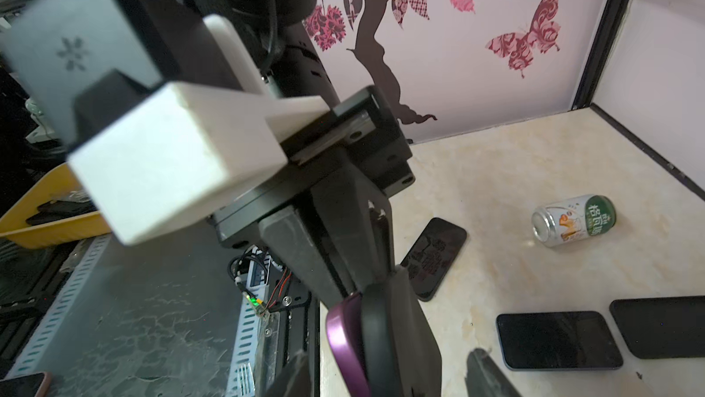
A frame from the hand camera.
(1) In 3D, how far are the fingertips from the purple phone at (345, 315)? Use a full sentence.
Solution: The distance from the fingertips to the purple phone at (345, 315) is 2.0 centimeters.
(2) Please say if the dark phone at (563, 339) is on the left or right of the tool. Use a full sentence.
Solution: To bring the tool in line with the dark phone at (563, 339), nudge it right.
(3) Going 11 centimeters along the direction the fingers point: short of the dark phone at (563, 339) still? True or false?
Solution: true
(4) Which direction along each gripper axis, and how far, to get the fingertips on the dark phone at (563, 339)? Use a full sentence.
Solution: The fingertips will meet the dark phone at (563, 339) after a gripper-frame move of 24.2 centimeters right, 25.6 centimeters down and 21.4 centimeters forward.
